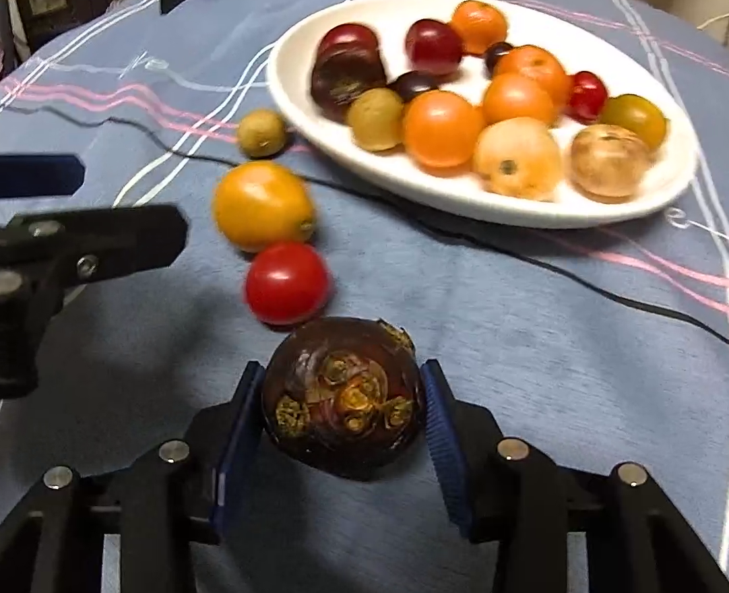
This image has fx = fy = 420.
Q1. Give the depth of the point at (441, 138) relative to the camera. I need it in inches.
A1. 6.4 inches

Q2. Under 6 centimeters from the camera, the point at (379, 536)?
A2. no

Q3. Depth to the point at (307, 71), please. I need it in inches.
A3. 8.6 inches

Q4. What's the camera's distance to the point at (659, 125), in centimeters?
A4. 16.2 centimeters

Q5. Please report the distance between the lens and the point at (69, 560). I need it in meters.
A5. 0.044 meters

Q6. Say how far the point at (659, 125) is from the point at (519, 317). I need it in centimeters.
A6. 13.8 centimeters

